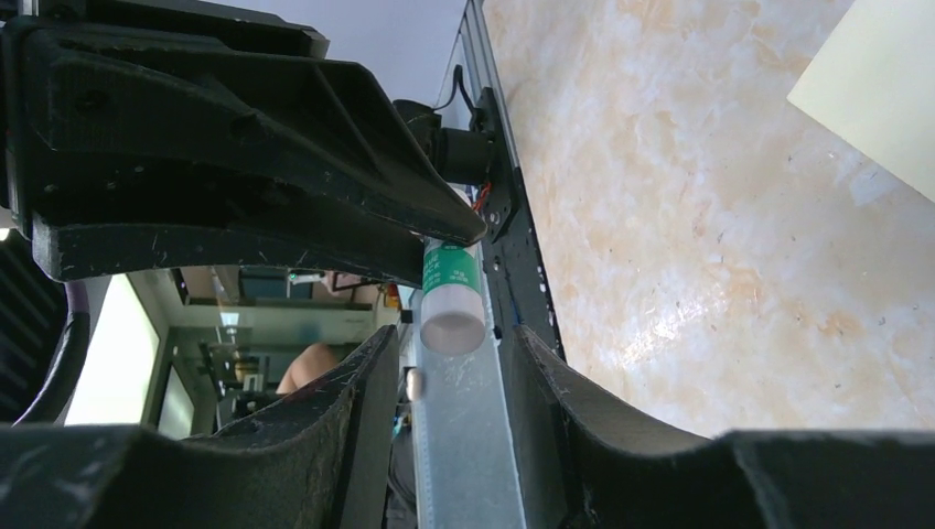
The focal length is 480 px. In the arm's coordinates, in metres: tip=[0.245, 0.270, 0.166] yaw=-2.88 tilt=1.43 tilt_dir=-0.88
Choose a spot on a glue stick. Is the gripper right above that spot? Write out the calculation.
Glue stick: pixel (452, 325)
Spot straight below the gripper: (806, 347)
Offset right in the picture ≈ 0.011 m (measured parallel to the ground, though from here the point appears left of the landing spot)
Offset up in the picture ≈ 0.001 m
Picture right, in the arm's axes = (cos(yaw), sin(yaw)) = (cos(-2.88), sin(-2.88)) = (-0.966, -0.259)
Picture up, in the arm's axes = (-sin(yaw), cos(yaw)) = (0.259, -0.966)
Move = offset right × picture right + offset up × picture up = 0.011 × (-0.966, -0.259) + 0.001 × (0.259, -0.966) = (-0.010, -0.004) m
Target = tip + move = (0.245, 0.270) + (-0.010, -0.004) = (0.235, 0.266) m
Length of the move = √((-0.010)² + (-0.004)²) = 0.011 m
Lined up (within 0.02 m)? 0.011 < 0.02, so yes
